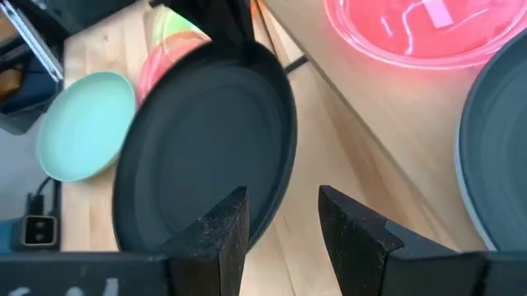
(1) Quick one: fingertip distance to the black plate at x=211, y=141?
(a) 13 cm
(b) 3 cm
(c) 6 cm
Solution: a
